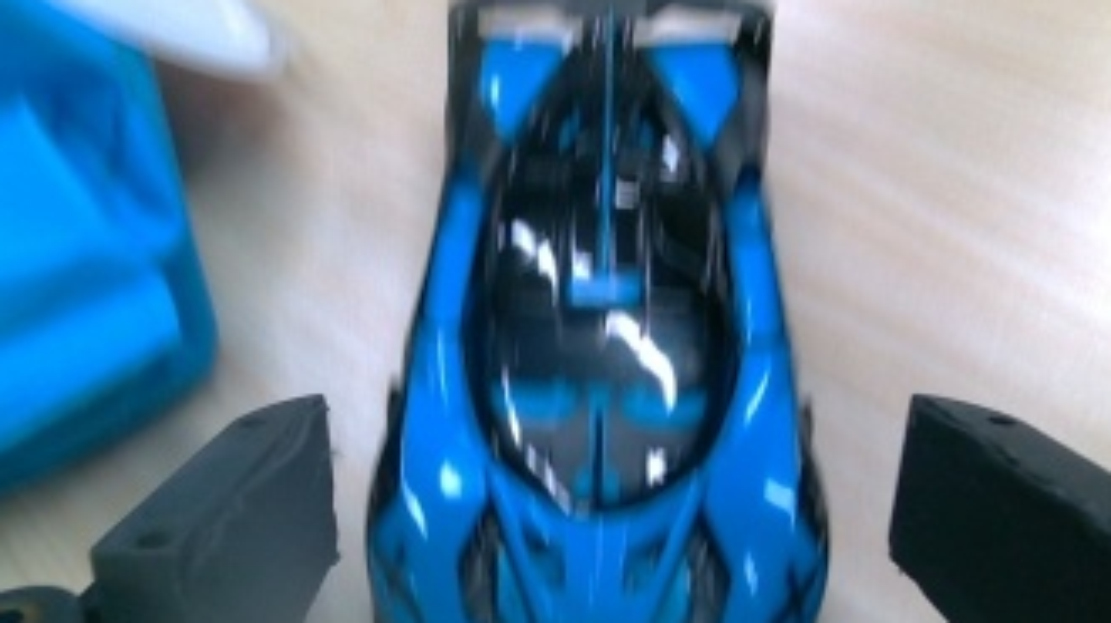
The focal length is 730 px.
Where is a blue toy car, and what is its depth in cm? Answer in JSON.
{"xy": [594, 533], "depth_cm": 10.5}
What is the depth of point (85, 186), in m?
0.115
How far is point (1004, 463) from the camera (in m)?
0.073
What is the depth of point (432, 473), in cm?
11.0
